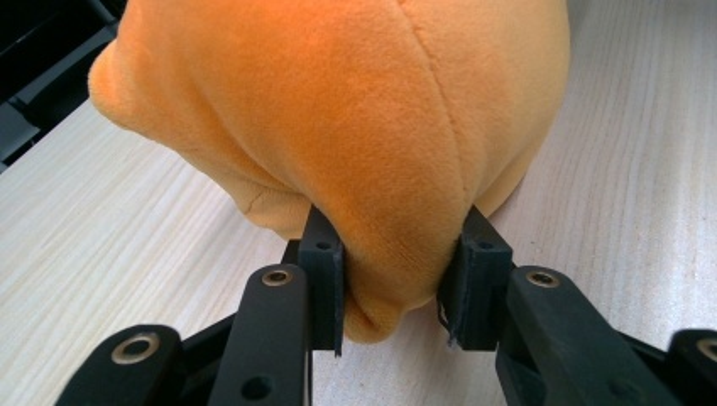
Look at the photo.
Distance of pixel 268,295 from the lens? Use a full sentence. Pixel 268,295 has a depth from the camera of 64 mm.
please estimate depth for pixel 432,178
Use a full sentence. Pixel 432,178 appears at a camera distance of 70 mm.
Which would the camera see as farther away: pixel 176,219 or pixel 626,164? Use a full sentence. Of pixel 176,219 and pixel 626,164, the more distant from the viewpoint is pixel 176,219.
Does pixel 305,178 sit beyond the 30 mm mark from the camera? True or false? true
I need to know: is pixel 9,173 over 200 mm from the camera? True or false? true
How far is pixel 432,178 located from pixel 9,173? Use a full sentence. Pixel 432,178 and pixel 9,173 are 415 mm apart.
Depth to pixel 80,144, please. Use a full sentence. Pixel 80,144 sits 309 mm from the camera.
